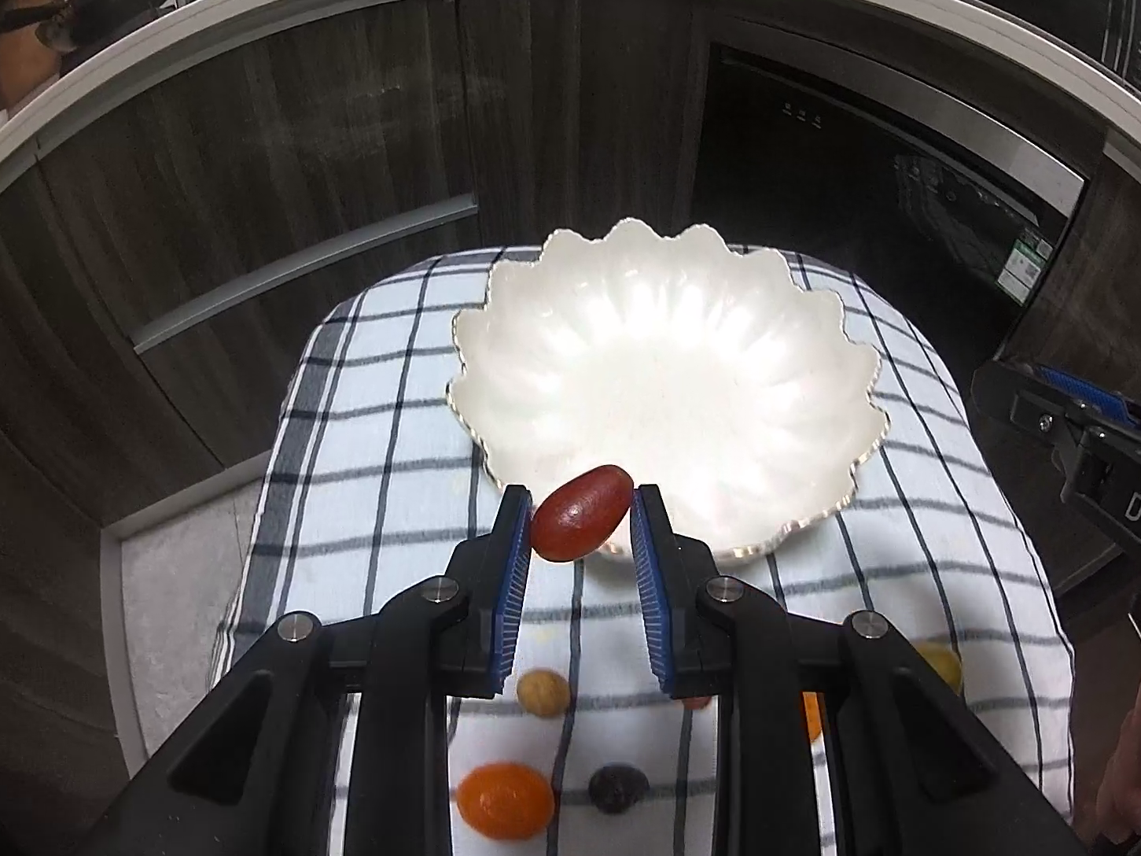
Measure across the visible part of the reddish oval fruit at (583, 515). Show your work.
True span ≈ 1.8 cm
Endpoints: (563, 485), (603, 544)
Span in pixels = √((603 - 563)² + (544 - 485)²) = 71 px
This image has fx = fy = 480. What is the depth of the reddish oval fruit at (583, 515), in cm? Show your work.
Depth = focal length · true span / span in pixels = 480 · 1.8 / 71 = 12.2 cm
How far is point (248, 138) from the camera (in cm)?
43.7
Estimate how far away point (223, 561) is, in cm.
69.8
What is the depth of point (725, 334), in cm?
38.4
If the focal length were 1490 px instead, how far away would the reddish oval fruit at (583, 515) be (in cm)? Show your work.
Depth = focal length · true span / span in pixels = 1490 · 1.8 / 71 = 37.8 cm
